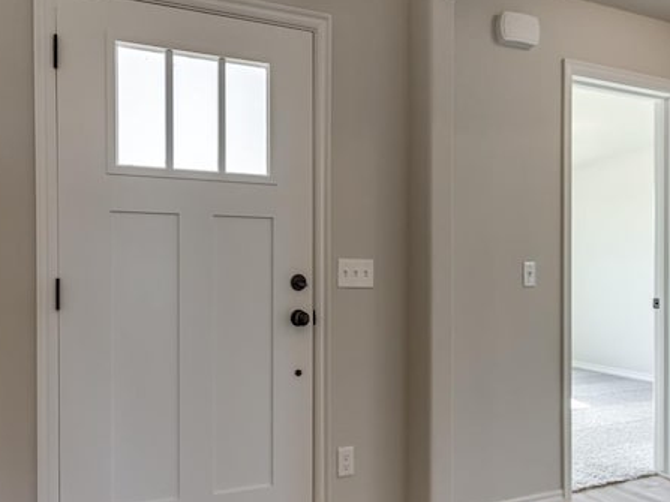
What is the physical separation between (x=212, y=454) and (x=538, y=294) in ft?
5.47

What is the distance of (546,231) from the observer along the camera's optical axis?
249 centimetres

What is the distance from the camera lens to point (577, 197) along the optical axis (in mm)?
6542

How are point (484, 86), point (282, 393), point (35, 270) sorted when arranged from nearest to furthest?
point (35, 270) < point (282, 393) < point (484, 86)

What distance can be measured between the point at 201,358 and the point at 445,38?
1.56m

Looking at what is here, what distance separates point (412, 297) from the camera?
209 centimetres

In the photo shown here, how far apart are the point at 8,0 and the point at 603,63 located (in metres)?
2.64

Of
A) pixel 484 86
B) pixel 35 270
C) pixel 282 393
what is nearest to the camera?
pixel 35 270

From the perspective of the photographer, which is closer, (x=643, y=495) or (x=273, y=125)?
(x=273, y=125)

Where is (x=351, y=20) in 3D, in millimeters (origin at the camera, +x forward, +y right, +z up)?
(2049, 57, 913)

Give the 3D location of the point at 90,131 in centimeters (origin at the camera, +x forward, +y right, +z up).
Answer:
(162, -82, 40)

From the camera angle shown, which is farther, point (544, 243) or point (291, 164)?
point (544, 243)

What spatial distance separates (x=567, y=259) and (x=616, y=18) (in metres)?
1.28

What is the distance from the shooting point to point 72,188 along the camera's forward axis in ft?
5.22

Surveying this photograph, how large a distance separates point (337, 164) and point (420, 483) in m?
1.33

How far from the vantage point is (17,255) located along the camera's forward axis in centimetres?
150

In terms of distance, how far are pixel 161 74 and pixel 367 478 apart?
1.75m

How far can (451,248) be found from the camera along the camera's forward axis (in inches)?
81.9

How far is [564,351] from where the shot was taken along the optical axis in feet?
8.20

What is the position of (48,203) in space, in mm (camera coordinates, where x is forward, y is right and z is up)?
(1547, -931, 155)

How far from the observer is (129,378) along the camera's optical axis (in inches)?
64.7

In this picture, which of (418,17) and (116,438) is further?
(418,17)

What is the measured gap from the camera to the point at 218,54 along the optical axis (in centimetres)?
182
